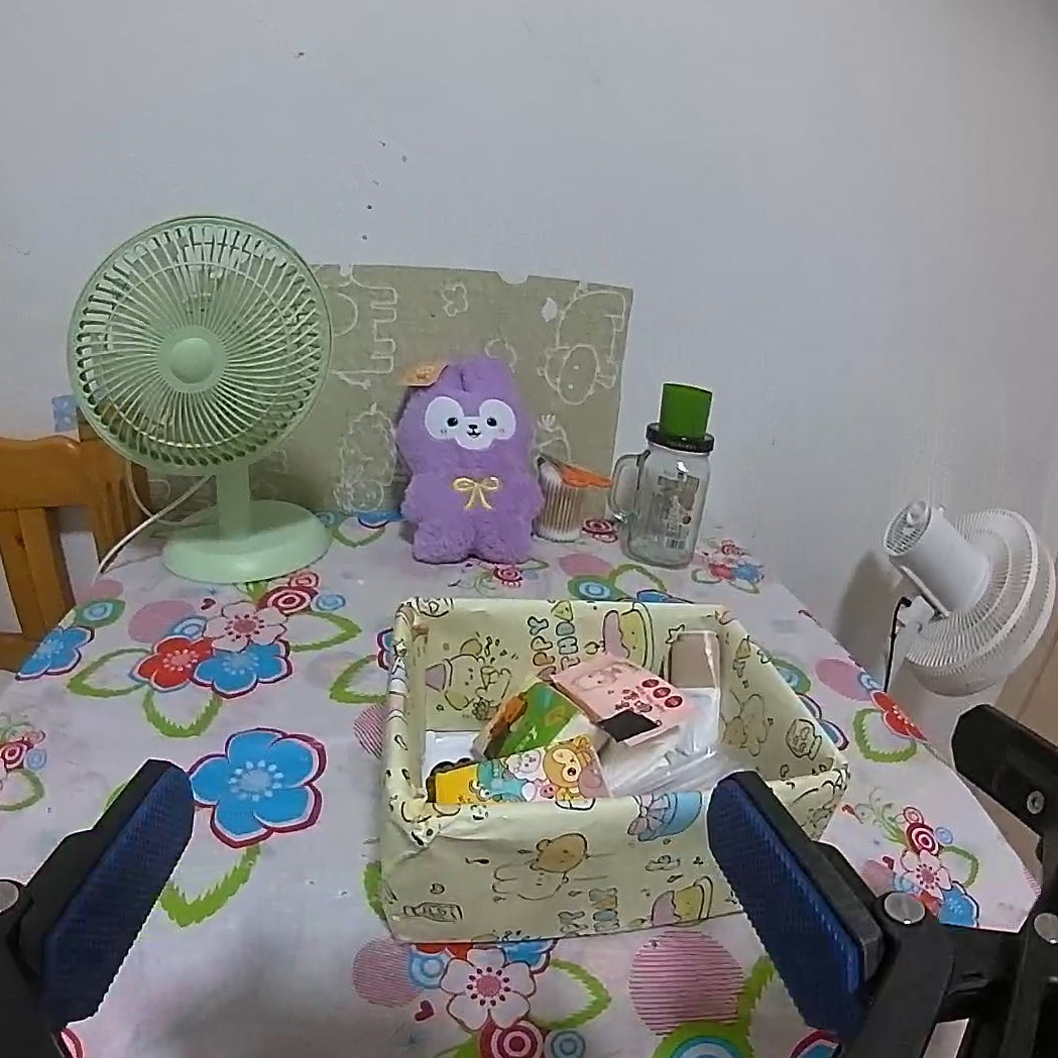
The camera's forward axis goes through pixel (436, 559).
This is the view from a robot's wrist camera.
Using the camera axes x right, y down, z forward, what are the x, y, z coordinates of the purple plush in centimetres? 1.9, -12.0, 58.1
